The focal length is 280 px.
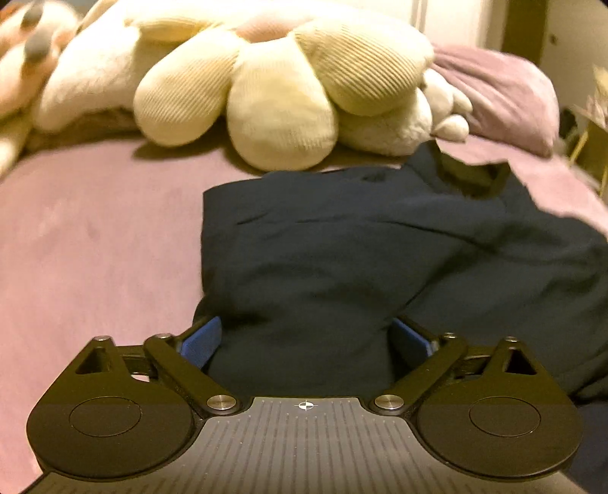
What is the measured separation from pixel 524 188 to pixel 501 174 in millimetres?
41

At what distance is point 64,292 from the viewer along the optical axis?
0.643 ft

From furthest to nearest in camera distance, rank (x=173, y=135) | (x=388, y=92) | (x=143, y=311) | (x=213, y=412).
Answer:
(x=173, y=135)
(x=388, y=92)
(x=143, y=311)
(x=213, y=412)

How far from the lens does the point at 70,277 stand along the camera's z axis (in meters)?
0.209

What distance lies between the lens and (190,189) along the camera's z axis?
1.062 feet

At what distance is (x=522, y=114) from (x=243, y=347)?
750 millimetres

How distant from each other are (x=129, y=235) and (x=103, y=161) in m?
0.259

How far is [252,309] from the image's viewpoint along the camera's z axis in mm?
139

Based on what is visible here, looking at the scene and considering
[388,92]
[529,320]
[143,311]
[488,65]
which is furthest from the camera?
[488,65]

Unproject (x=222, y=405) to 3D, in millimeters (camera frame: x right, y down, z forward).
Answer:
(-20, 38, 60)

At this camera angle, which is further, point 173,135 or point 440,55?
point 440,55

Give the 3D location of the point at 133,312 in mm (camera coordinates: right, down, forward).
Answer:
(-139, 49, 195)

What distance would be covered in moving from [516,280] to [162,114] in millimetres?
458

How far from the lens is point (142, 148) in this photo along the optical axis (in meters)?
0.418

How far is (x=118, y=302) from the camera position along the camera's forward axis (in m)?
0.200

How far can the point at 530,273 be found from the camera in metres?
0.171

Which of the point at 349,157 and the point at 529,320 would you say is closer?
the point at 529,320

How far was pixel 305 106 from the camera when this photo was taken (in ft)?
1.051

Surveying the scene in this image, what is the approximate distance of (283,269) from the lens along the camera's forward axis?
0.159 metres

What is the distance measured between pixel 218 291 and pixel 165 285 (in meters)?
0.100

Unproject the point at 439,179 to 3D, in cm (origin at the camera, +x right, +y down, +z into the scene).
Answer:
(14.9, -8.1, 28.2)

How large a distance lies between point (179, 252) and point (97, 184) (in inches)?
9.32

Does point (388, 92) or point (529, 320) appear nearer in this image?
point (529, 320)
